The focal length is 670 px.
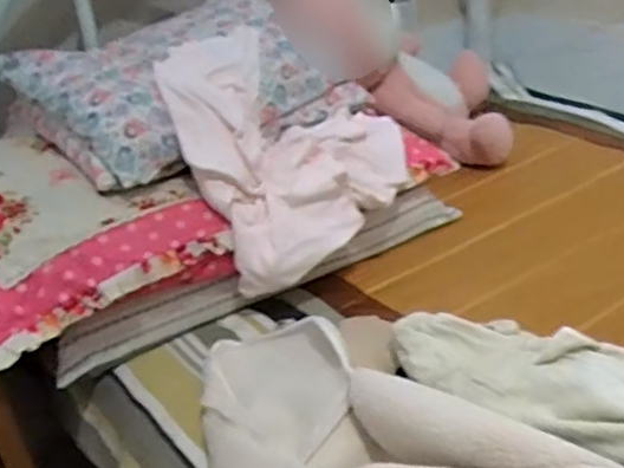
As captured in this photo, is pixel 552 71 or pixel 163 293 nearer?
pixel 163 293

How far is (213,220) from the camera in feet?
2.92

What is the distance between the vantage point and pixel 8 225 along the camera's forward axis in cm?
81.8

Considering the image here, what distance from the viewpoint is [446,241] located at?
1.10 metres

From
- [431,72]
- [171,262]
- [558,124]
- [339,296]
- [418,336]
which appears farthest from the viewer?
[558,124]

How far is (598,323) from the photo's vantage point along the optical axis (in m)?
0.88

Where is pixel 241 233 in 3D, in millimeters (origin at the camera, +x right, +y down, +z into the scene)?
(-90, -1, 863)

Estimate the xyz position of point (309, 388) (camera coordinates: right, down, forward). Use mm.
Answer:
(-3, 166, 723)

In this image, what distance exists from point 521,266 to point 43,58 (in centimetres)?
75.2

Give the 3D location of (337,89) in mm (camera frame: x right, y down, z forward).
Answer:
(42, -236, 1092)

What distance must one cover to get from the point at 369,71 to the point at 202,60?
14.36 inches

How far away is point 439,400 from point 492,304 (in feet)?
1.35

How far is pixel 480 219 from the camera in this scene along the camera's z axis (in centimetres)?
117.3

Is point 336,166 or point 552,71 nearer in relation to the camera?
point 336,166

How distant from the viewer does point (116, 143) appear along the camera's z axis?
0.83m

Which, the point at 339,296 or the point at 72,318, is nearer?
the point at 72,318

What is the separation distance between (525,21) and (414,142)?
2.578 feet

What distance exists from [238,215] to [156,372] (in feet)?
0.82

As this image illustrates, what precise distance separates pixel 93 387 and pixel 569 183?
2.992ft

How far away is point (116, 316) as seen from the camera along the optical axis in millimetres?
865

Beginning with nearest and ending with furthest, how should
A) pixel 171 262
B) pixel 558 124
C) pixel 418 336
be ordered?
pixel 418 336
pixel 171 262
pixel 558 124

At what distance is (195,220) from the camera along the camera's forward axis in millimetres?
873

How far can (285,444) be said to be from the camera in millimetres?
685
